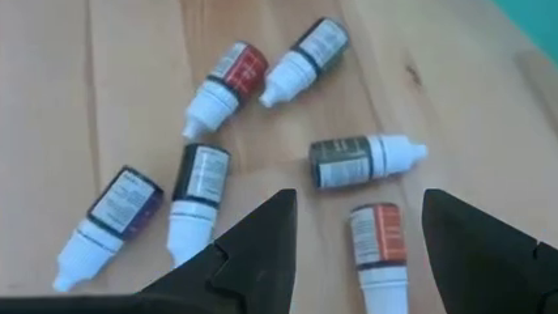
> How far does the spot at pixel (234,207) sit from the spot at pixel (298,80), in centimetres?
Looks like 6.0 centimetres.
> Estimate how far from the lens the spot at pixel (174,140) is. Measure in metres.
I'd say 0.191 metres.
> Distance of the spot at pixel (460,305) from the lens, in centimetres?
Approximately 8.3 centimetres.
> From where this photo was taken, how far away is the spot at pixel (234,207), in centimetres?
It's roughly 17.9 centimetres from the lens.
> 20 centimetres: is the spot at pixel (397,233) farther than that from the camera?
no
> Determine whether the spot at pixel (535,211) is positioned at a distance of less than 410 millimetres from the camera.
yes
